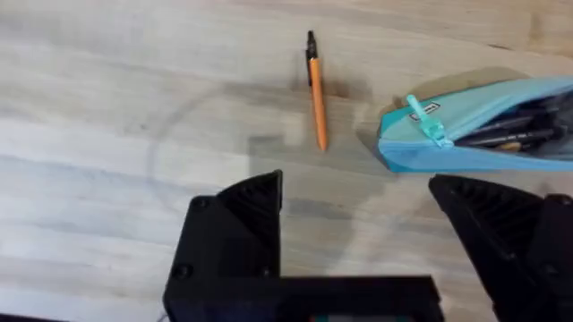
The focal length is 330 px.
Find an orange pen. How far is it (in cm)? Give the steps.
Position in the image: (315, 84)
Edge pixels: (308, 32), (324, 150)
Size in the image = √((324 − 308)² + (150 − 32)²) = 119 px
Actual size ≈ 14.5 cm
Distance = focal length × actual size ÷ size in the image = 330 × 14.5 ÷ 119 = 40.2 cm
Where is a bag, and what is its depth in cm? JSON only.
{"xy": [432, 133], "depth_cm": 33.4}
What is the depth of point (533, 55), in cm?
40.9
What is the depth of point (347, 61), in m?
0.408
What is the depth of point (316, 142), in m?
0.416
